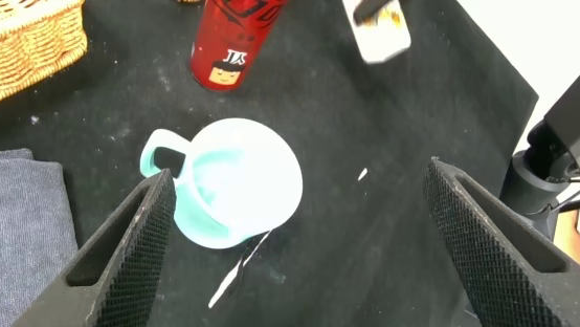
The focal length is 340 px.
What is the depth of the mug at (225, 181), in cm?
21.6
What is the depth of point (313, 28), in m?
0.440
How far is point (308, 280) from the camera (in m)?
0.317
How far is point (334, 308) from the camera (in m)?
0.319
